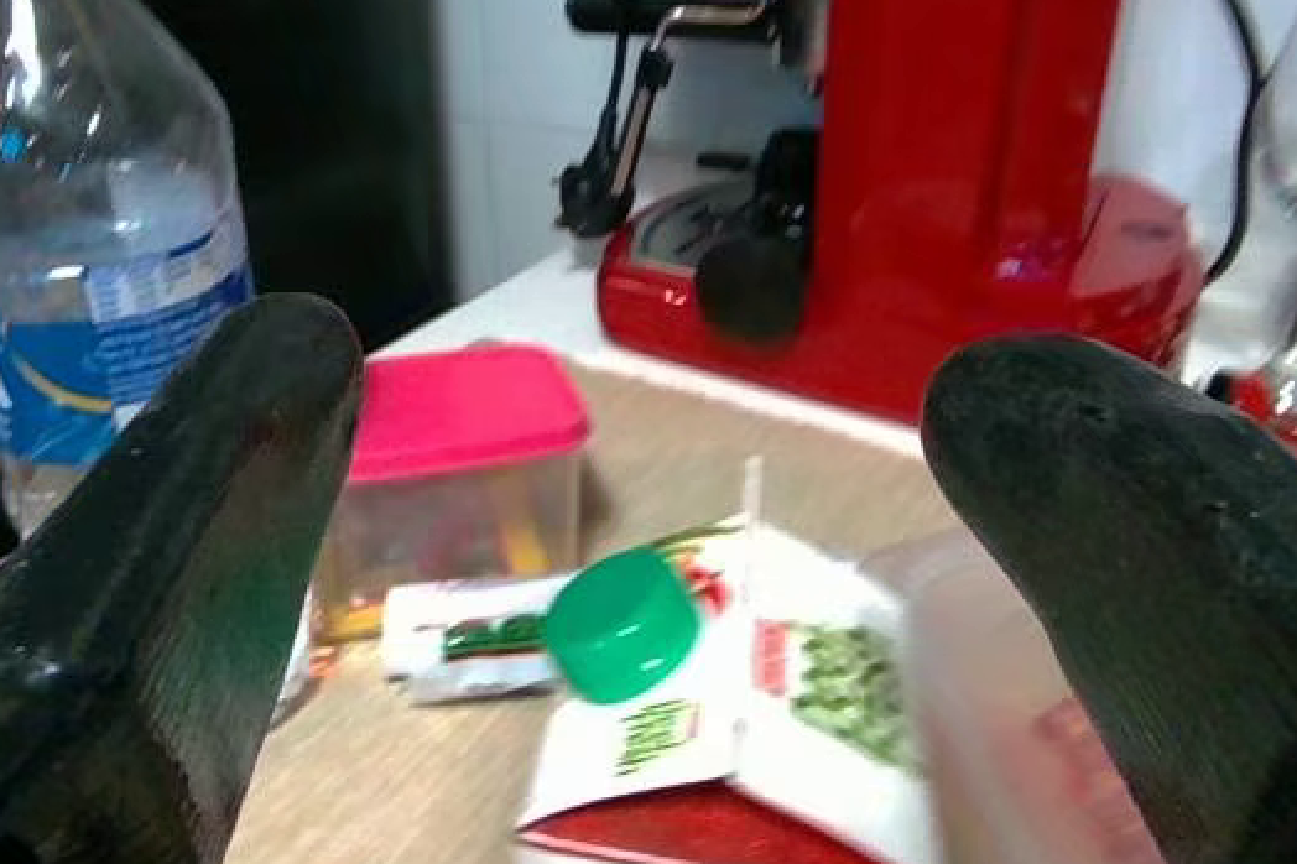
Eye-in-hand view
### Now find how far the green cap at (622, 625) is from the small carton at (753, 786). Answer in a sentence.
Measured in 3D, the distance from the small carton at (753, 786) to the green cap at (622, 625) is 33 mm.

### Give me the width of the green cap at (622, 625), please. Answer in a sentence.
The green cap at (622, 625) is approximately 27 mm in width.

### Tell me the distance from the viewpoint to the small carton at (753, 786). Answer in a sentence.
In this image, the depth of the small carton at (753, 786) is roughly 160 mm.

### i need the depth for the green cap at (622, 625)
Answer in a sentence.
The range from the camera to the green cap at (622, 625) is 174 mm.

